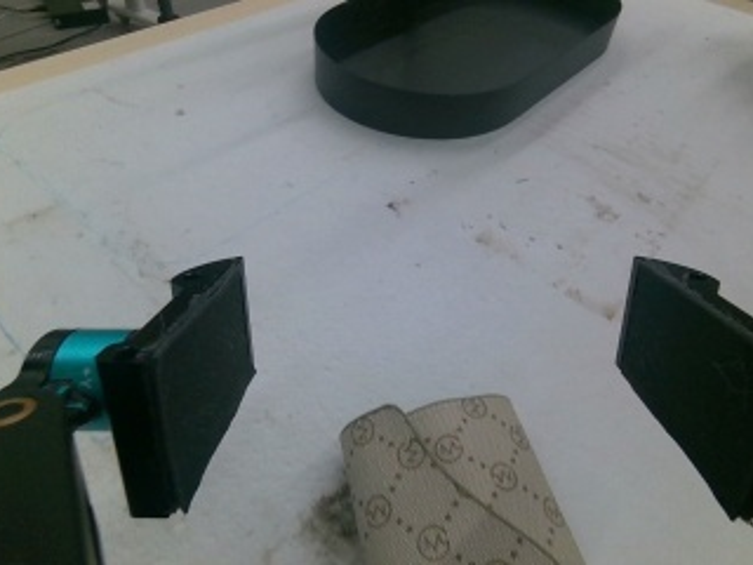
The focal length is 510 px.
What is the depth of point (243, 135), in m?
0.305
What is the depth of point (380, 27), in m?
0.407
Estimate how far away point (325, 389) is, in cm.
19.7
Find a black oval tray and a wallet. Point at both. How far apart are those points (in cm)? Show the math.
Black oval tray: at (469, 60), depth ≈ 39.1 cm
Wallet: at (455, 488), depth ≈ 14.3 cm
Offset across the image ≈ 23.2 cm
Depth offset = 39.1 - 14.3 = 24.8 cm
Distance = √(offset across the image² + depth offset²) = √(23.2² + 24.8²) = 34.0 cm
